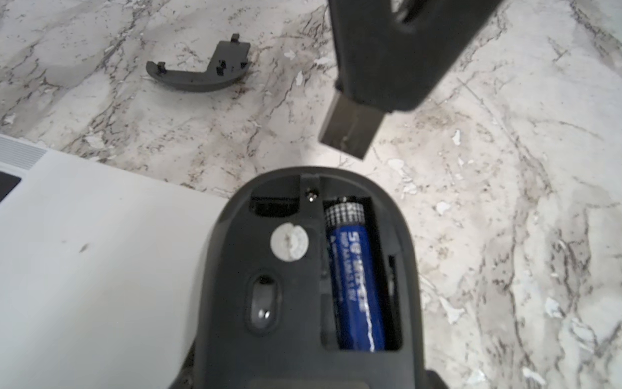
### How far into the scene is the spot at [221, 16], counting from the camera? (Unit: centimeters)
22.5

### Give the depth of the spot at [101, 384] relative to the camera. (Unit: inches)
3.7

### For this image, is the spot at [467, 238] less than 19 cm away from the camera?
Yes.

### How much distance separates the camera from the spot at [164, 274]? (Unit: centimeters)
11.3

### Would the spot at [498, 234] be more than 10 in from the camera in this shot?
No.

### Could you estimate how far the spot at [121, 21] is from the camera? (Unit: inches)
8.5

